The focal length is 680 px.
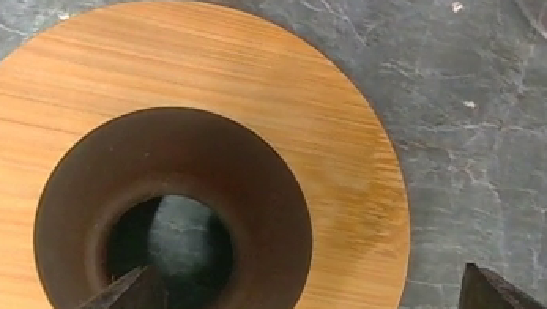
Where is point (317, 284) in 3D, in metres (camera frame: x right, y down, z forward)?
(0.012, 0.034, 0.174)

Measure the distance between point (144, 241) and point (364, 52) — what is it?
0.246 feet

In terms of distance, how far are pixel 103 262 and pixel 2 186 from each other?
1.26 inches

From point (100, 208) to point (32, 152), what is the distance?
2.3 cm

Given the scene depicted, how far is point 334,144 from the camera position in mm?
171

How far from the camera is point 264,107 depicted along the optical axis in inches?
6.66

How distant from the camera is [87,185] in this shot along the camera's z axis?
0.543ft

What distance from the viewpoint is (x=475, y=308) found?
13.4 cm

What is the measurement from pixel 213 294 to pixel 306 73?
0.06m

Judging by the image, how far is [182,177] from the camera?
16.3cm

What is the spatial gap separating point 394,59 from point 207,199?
63 millimetres

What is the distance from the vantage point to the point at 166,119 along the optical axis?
0.17 metres

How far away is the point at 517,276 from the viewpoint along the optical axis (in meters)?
0.19

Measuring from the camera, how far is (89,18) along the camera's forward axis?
0.17 meters

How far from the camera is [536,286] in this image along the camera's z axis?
0.19m

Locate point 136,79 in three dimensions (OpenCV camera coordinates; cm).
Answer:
(-3.2, -1.8, 16.7)

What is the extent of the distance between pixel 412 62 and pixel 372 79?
1.2 cm

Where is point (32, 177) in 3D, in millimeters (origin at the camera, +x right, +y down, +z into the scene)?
(-58, 6, 168)
